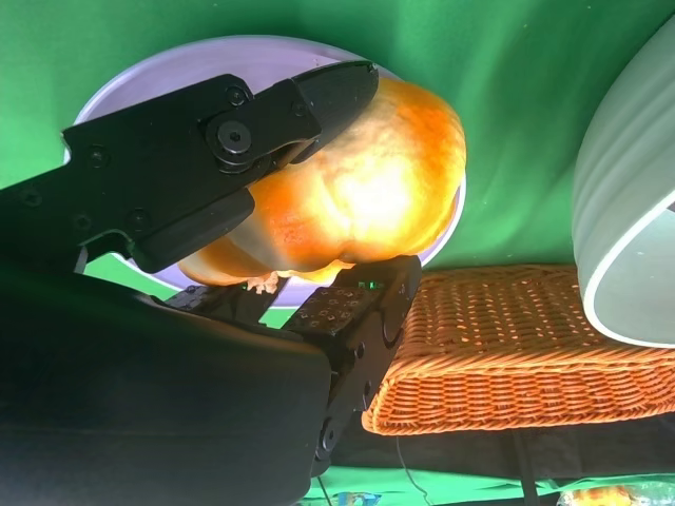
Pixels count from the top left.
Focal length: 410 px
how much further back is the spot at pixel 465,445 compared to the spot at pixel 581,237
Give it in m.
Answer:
0.642 m
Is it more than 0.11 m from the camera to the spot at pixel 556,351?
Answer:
yes
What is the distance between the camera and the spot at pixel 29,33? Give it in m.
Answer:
0.150 m
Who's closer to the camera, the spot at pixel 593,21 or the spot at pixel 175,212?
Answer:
the spot at pixel 175,212
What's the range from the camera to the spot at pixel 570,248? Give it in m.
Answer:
0.289 m
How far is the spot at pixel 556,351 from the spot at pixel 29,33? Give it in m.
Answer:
0.295 m
